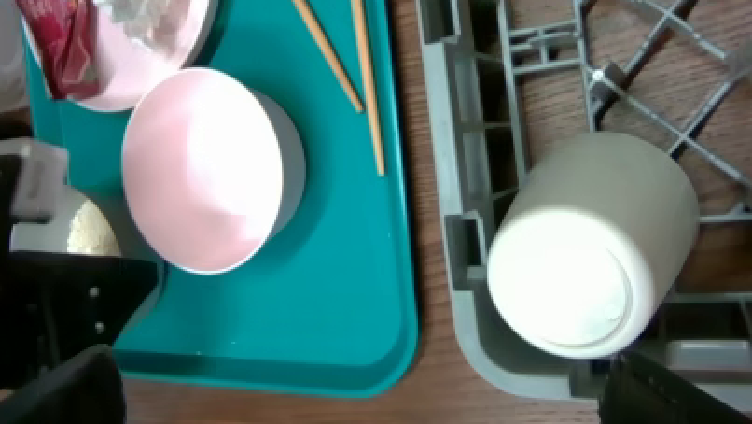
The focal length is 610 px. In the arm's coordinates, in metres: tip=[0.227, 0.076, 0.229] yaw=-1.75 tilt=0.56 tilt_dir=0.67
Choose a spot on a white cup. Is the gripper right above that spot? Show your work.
White cup: pixel (596, 236)
Where the gripper would land: (516, 239)
Gap right in the image: about 0.026 m
Gap up in the image: about 0.004 m
Image right, in the arm's axes = (cos(yaw), sin(yaw)) = (cos(-1.75), sin(-1.75)) = (-0.178, -0.984)
Image up, in the arm's axes = (-sin(yaw), cos(yaw)) = (0.984, -0.178)
Move = gap right * image right + gap up * image up = 0.026 * (-0.178, -0.984) + 0.004 * (0.984, -0.178) = (-0.001, -0.026) m
New position = tip + move = (0.227, 0.076) + (-0.001, -0.026) = (0.226, 0.050) m
Length of the move = sqrt((-0.001)^2 + (-0.026)^2) = 0.026 m
Lined up (within 0.02 m)? 0.026 >= 0.02, so no
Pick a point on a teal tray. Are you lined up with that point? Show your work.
Teal tray: pixel (297, 324)
Where the gripper would land: (516, 239)
Gap right in the image: about -0.156 m
Gap up in the image: about -0.090 m
Image right, in the arm's axes = (cos(yaw), sin(yaw)) = (cos(-1.75), sin(-1.75)) = (-0.178, -0.984)
Image up, in the arm's axes = (-sin(yaw), cos(yaw)) = (0.984, -0.178)
Move = gap right * image right + gap up * image up = -0.156 * (-0.178, -0.984) + (-0.090) * (0.984, -0.178) = (-0.061, 0.170) m
New position = tip + move = (0.227, 0.076) + (-0.061, 0.170) = (0.166, 0.246) m
Length of the move = sqrt((-0.061)^2 + 0.170^2) = 0.181 m
Lined up (within 0.02 m)? 0.181 >= 0.02, so no
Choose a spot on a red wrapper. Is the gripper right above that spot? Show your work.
Red wrapper: pixel (60, 14)
Where the gripper would land: (516, 239)
Gap right in the image: about -0.340 m
Gap up in the image: about 0.113 m
Image right, in the arm's axes = (cos(yaw), sin(yaw)) = (cos(-1.75), sin(-1.75)) = (-0.178, -0.984)
Image up, in the arm's axes = (-sin(yaw), cos(yaw)) = (0.984, -0.178)
Move = gap right * image right + gap up * image up = -0.340 * (-0.178, -0.984) + 0.113 * (0.984, -0.178) = (0.172, 0.314) m
New position = tip + move = (0.227, 0.076) + (0.172, 0.314) = (0.399, 0.390) m
Length of the move = sqrt(0.172^2 + 0.314^2) = 0.358 m
Lined up (within 0.02 m)? 0.358 >= 0.02, so no
